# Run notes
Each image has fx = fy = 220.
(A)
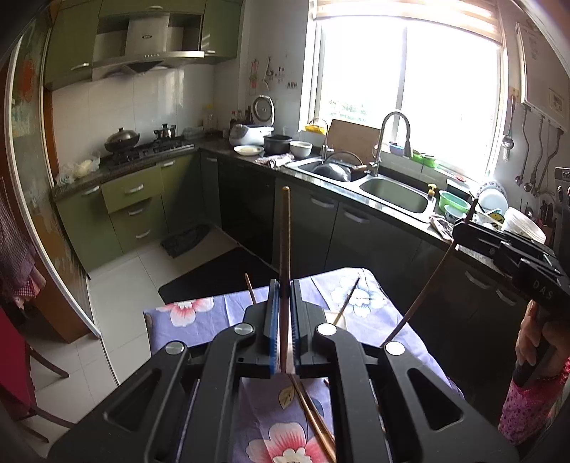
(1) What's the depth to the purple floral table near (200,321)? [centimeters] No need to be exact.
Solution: 47 centimetres
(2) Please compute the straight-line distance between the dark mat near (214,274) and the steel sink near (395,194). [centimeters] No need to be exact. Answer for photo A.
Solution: 134 centimetres
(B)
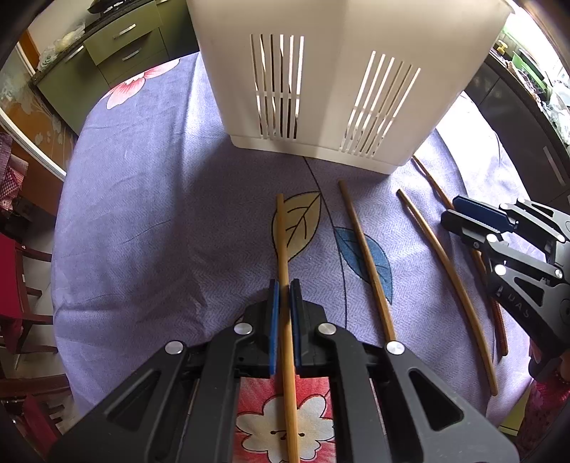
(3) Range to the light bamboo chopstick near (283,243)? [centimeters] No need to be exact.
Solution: 14 centimetres
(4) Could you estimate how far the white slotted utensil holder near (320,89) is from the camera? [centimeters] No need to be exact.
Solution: 9 centimetres
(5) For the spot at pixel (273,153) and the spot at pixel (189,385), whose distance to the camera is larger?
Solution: The spot at pixel (273,153)
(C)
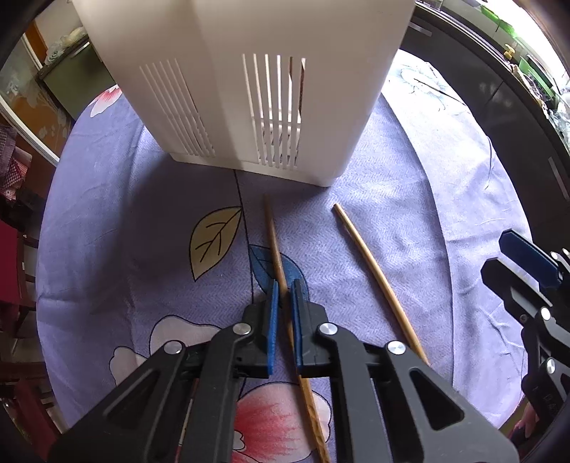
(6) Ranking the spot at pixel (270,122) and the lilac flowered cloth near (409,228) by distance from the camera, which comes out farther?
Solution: The lilac flowered cloth near (409,228)
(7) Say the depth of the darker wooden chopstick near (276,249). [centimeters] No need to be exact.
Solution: 13 centimetres
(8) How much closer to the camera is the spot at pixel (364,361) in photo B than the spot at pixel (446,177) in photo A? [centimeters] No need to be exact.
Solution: 93 centimetres
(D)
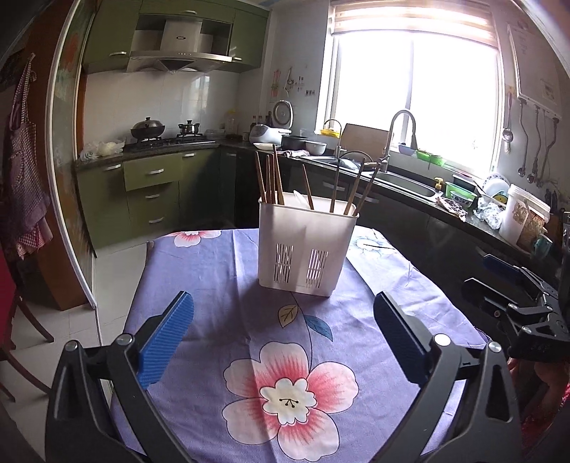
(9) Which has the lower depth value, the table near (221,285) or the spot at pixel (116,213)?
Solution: The table near (221,285)
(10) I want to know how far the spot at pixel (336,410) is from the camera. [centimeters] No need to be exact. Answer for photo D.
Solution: 19 centimetres
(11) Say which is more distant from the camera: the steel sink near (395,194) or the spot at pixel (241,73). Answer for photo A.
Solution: The spot at pixel (241,73)
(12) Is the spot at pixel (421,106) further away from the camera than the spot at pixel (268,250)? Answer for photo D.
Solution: Yes
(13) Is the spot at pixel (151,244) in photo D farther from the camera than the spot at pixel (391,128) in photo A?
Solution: No
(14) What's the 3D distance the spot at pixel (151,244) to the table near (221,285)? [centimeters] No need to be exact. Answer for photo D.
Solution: 25 centimetres
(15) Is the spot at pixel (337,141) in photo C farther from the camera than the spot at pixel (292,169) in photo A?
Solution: No
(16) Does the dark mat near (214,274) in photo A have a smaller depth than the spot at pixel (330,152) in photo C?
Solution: No
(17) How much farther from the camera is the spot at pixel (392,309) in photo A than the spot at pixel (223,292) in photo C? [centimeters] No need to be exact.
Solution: 39 centimetres
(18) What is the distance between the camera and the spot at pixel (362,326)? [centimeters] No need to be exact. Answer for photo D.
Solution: 31 centimetres
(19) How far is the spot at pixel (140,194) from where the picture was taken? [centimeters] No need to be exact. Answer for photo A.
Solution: 132 centimetres
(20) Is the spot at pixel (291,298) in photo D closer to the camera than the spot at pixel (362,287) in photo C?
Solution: No
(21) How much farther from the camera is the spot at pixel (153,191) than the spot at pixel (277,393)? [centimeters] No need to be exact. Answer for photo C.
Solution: 4 centimetres
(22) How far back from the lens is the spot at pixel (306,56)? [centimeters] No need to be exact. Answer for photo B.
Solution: 7 centimetres
